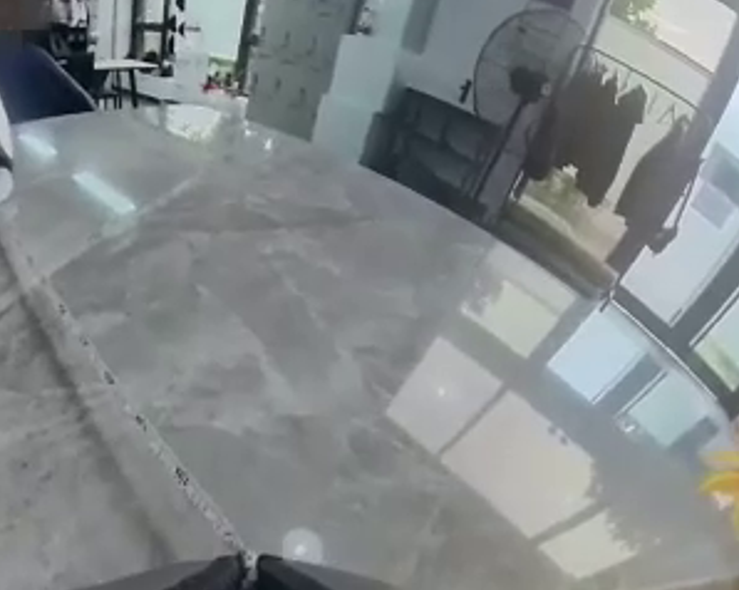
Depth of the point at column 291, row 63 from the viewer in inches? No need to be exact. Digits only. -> 124
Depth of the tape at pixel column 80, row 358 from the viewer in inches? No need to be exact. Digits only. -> 5
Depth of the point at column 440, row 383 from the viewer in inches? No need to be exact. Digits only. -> 8
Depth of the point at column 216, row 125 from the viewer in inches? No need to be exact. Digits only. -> 19
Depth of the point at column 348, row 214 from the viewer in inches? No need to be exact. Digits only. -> 14
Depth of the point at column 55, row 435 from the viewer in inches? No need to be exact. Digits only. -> 4
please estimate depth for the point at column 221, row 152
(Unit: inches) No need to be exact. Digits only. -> 15
